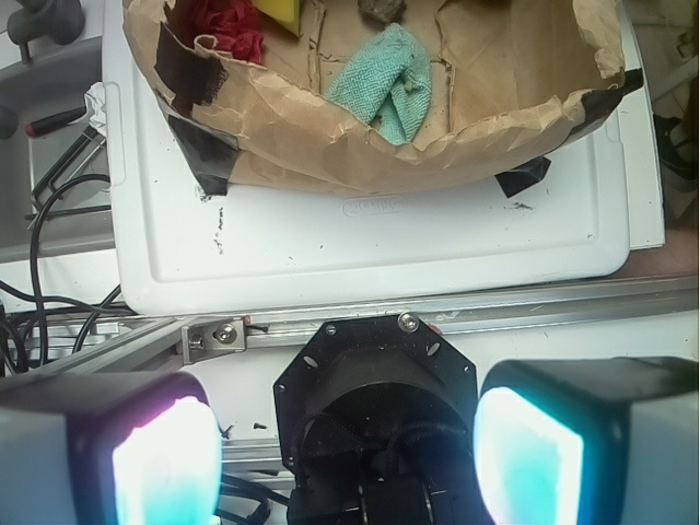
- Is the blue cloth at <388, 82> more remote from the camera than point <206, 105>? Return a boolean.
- True
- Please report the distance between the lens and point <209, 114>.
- Roughly 177 millimetres.
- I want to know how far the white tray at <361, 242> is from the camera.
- Roughly 289 millimetres.
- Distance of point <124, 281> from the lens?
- Roughly 301 millimetres.
